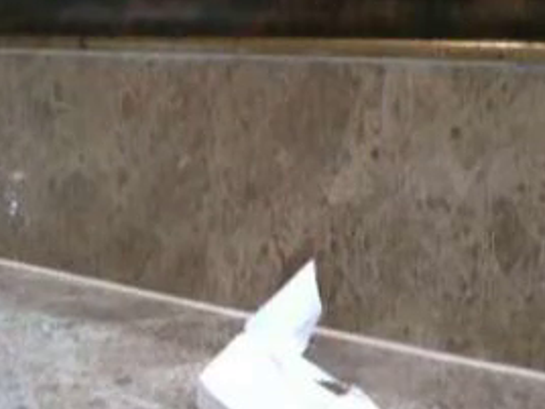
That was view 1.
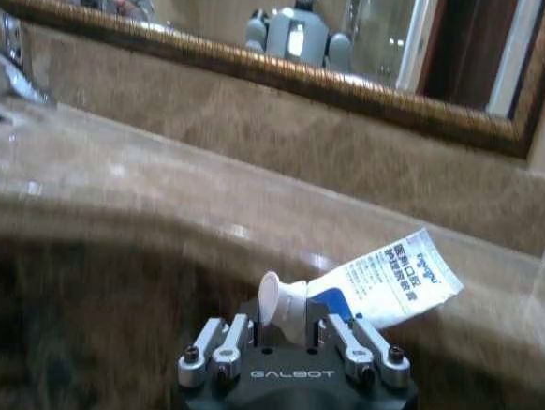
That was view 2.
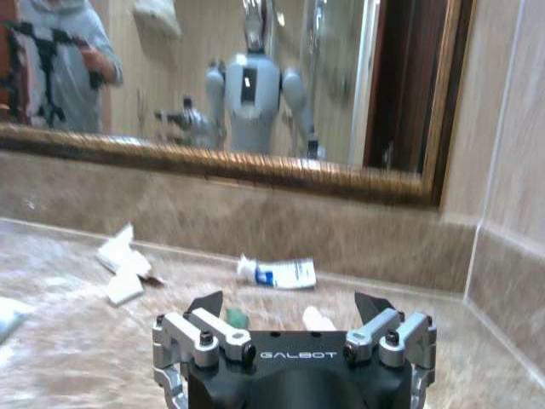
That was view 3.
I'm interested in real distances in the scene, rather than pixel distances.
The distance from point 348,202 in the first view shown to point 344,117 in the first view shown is 1.4 inches.
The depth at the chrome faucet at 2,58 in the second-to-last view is 24.0 inches.
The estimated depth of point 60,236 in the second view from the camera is 11.6 inches.
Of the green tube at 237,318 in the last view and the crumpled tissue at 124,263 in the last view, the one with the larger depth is the crumpled tissue.
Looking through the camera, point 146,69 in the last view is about 79.9 inches away.
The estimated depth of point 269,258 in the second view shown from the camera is 12.5 inches.
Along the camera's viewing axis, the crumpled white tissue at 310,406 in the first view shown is 10.5 inches out.
